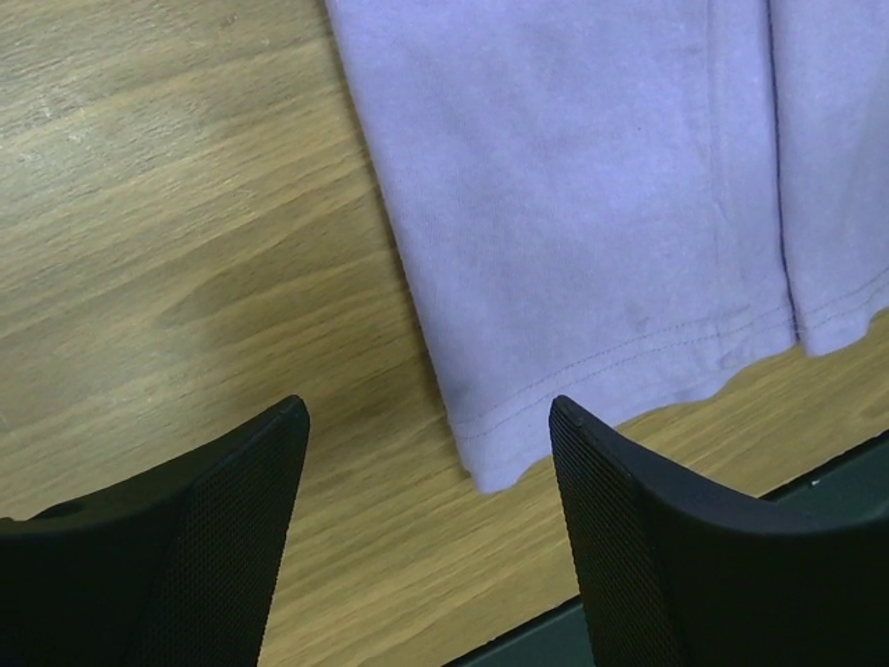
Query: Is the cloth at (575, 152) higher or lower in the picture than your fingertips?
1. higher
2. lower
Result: 1.
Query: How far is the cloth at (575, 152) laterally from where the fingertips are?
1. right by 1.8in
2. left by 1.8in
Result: 1.
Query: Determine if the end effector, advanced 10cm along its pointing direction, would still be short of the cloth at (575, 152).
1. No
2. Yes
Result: 1.
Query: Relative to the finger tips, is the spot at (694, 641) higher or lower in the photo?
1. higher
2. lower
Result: 2.
